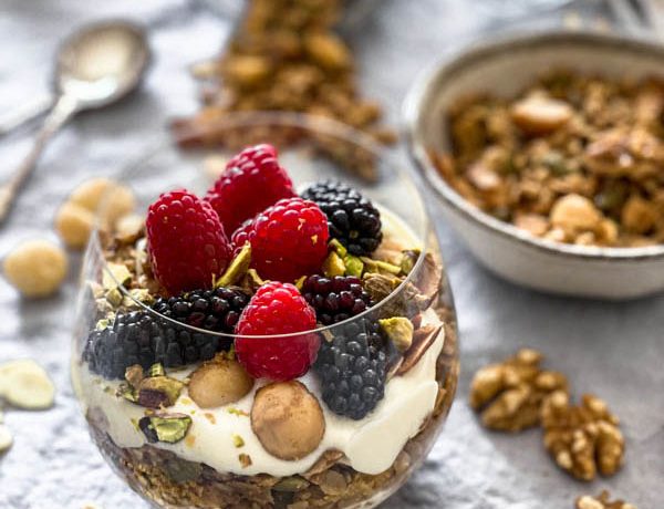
the blackberry at (x=146, y=344) len:
3 cm
the walnut half at (x=514, y=391) measured width:
2 cm
the raspberry at (x=185, y=242) range from camera:
34 cm
width of the spoon bowl at (x=101, y=63) in scene:
3 cm
estimated depth of the walnut half at (x=514, y=391):
40 cm
camera proximity the spoon bowl at (x=101, y=63) vs the blackberry at (x=146, y=344):
The blackberry
